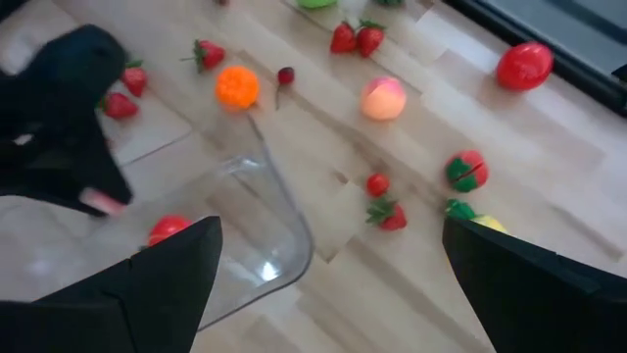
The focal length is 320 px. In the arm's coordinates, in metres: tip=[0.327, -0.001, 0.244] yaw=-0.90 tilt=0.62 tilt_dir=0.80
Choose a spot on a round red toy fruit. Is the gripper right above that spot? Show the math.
Round red toy fruit: pixel (525, 64)
Where the gripper would land: (342, 250)
Gap right in the image ~ 0.213 m
Gap up in the image ~ 0.206 m
Image right, in the arm's axes = (cos(yaw), sin(yaw)) = (cos(-0.90), sin(-0.90)) = (0.622, -0.783)
Image up, in the arm's axes = (-sin(yaw), cos(yaw)) = (0.783, 0.622)
Move = gap right * image right + gap up * image up = 0.213 * (0.622, -0.783) + 0.206 * (0.783, 0.622) = (0.294, -0.039) m
New position = tip + move = (0.327, -0.001) + (0.294, -0.039) = (0.621, -0.040) m
Length of the move = sqrt(0.294**2 + (-0.039)**2) = 0.297 m
Lined up (within 0.02 m)? 0.297 >= 0.02, so no
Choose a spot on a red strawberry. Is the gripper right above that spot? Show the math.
Red strawberry: pixel (345, 40)
Where the gripper would land: (342, 250)
Gap right in the image ~ 0.008 m
Gap up in the image ~ 0.251 m
Image right, in the arm's axes = (cos(yaw), sin(yaw)) = (cos(-0.90), sin(-0.90)) = (0.622, -0.783)
Image up, in the arm's axes = (-sin(yaw), cos(yaw)) = (0.783, 0.622)
Move = gap right * image right + gap up * image up = 0.008 * (0.622, -0.783) + 0.251 * (0.783, 0.622) = (0.202, 0.150) m
New position = tip + move = (0.327, -0.001) + (0.202, 0.150) = (0.529, 0.149) m
Length of the move = sqrt(0.202**2 + 0.150**2) = 0.252 m
Lined up (within 0.02 m)? 0.252 >= 0.02, so no
